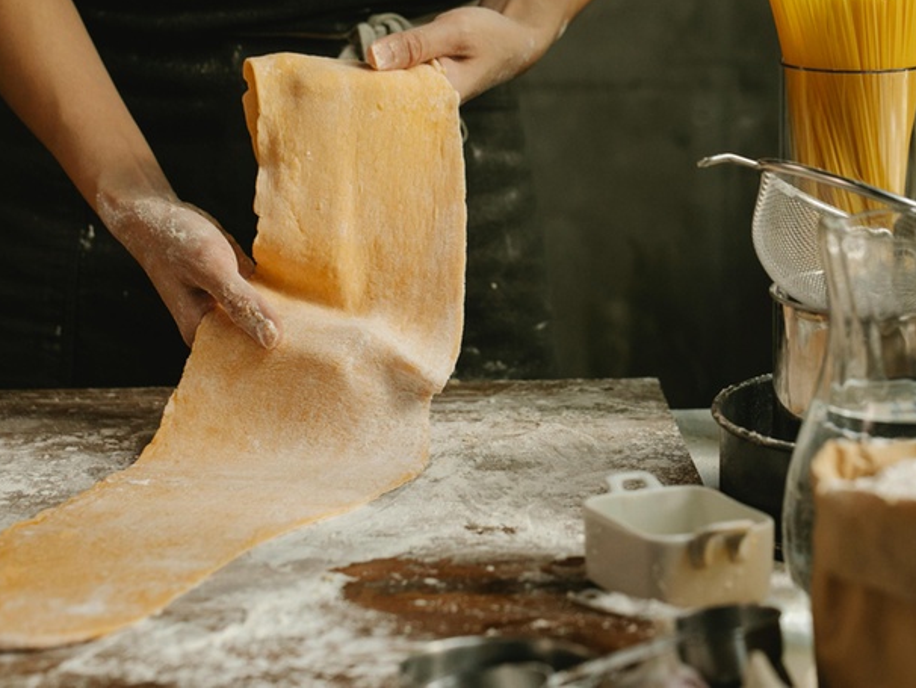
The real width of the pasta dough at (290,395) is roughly 0.2 meters.
